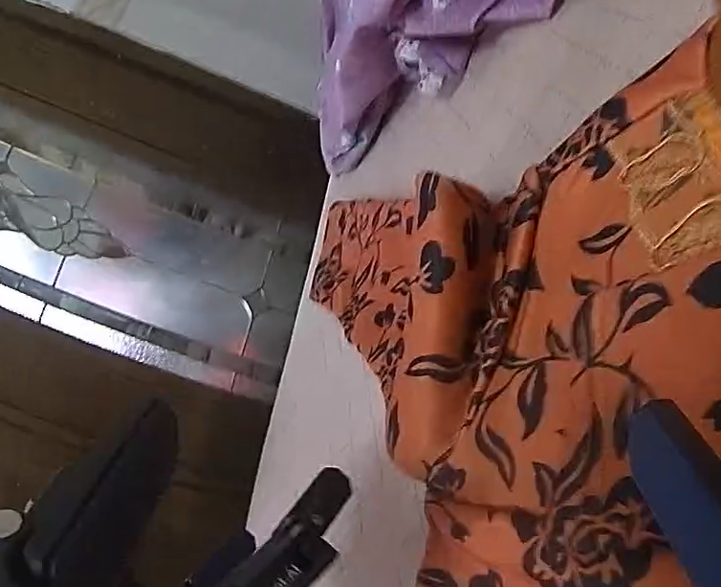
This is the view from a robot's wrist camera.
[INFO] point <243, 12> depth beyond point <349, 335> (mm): 621
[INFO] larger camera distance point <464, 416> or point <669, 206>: point <464, 416>
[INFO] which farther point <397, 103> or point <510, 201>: point <397, 103>
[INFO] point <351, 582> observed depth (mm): 318
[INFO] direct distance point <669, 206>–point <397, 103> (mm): 462
